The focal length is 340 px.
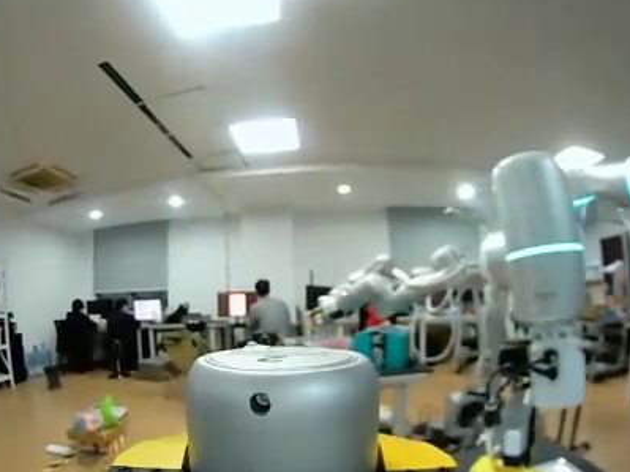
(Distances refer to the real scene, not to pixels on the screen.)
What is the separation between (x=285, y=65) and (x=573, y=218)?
224.7 centimetres

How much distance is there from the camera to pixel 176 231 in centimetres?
485.0

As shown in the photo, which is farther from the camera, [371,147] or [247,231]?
[247,231]

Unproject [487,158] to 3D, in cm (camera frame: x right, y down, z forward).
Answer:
(205.1, -99.8, 358.1)

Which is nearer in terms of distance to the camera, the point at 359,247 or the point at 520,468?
the point at 520,468

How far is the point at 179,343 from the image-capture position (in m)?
3.148

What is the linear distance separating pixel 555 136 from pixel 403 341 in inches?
121.65

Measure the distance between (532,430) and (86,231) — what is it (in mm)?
6206

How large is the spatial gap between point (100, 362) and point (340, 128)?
4655 millimetres

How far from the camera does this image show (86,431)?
155.2cm

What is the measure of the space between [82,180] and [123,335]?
7.561 ft

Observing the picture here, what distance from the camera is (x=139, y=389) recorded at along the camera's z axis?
10.954 feet

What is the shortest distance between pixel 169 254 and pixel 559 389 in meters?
5.164

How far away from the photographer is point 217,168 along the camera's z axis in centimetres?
374.5

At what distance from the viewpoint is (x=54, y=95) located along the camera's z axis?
5.818 feet

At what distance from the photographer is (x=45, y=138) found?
2237mm

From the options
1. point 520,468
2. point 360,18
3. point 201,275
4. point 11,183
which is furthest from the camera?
point 201,275

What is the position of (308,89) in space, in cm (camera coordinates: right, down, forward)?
(-3.2, -116.5, 246.2)

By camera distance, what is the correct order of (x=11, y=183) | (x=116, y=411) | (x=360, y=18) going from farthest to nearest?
(x=11, y=183) → (x=116, y=411) → (x=360, y=18)

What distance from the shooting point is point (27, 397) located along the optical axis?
2.415 m

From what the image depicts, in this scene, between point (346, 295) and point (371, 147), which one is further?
point (371, 147)

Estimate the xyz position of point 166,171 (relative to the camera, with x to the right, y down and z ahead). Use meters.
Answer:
(-1.710, -0.815, 3.622)

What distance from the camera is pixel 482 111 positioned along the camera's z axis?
263.2 centimetres
